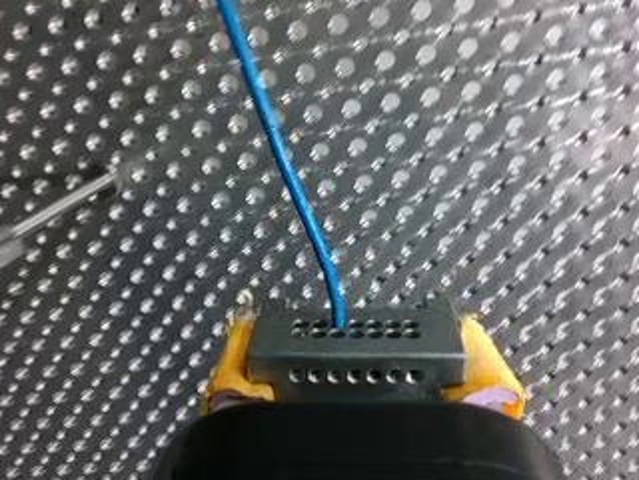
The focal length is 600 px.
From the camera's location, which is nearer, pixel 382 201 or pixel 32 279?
pixel 382 201

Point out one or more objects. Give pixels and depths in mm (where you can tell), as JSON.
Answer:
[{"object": "thin blue cable", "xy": [284, 167]}, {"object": "dark grey perforated connector block", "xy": [356, 351], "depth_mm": 112}]

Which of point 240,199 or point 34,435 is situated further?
point 34,435

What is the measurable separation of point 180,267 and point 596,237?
23.1cm

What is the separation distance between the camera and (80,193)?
30.6 centimetres

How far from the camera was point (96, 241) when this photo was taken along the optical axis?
0.355 m

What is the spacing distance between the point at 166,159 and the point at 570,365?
0.256 metres

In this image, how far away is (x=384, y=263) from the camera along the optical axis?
33.5 centimetres

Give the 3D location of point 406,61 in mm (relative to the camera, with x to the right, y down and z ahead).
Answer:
(42, -87, 294)

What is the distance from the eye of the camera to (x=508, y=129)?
29.9cm

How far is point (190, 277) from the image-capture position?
35.5 cm

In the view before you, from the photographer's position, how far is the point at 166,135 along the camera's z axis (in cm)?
32.6

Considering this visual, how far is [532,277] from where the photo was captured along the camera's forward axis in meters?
0.326

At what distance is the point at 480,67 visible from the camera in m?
0.290

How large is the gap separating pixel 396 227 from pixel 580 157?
0.099 metres

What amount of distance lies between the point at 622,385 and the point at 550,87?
179 millimetres

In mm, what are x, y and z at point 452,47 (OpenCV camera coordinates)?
(64, -92, 289)

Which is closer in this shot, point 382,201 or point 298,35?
point 298,35
